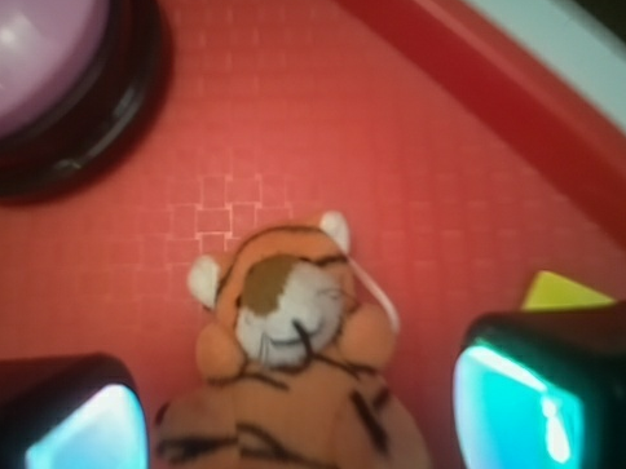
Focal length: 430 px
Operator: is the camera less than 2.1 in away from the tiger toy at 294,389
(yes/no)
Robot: no
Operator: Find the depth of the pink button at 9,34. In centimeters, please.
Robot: ~9.2 cm
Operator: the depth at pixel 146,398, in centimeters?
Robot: ~11.3 cm
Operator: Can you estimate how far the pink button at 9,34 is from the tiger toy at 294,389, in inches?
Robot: ~4.1 in
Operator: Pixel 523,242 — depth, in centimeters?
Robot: ~12.0 cm
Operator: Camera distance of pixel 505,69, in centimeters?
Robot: ~11.1 cm
